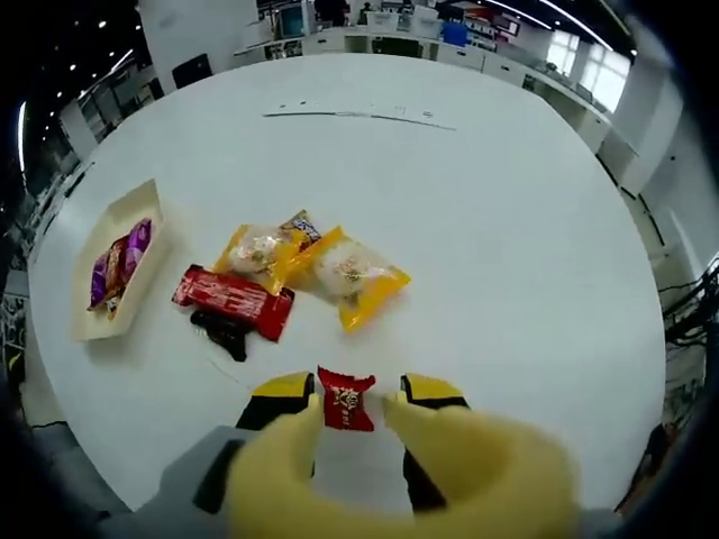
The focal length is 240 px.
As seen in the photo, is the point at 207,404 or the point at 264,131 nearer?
the point at 207,404

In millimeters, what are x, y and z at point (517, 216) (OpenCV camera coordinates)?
(162, -56, 195)

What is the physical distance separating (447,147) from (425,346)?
0.769 feet

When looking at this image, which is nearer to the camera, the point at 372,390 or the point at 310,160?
the point at 372,390

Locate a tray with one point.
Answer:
[100,310]

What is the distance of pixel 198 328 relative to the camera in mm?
146

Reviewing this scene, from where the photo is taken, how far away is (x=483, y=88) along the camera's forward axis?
1.359 ft

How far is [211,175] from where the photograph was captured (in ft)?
0.751

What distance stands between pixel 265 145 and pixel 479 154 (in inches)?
10.59

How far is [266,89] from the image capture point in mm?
378

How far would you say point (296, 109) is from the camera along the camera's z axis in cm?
30.2

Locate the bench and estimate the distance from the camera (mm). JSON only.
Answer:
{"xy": [472, 202], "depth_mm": 201}

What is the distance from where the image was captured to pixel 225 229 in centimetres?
18.8

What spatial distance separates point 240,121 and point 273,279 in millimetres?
323

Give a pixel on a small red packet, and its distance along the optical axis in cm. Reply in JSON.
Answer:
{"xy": [345, 402], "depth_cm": 11.3}

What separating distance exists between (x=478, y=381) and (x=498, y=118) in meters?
0.441

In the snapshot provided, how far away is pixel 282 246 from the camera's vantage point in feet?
0.514

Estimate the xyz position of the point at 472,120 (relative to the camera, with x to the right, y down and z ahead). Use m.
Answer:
(0.187, -0.246, 0.293)

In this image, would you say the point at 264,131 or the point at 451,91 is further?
the point at 451,91

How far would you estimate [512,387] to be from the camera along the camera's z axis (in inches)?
4.88
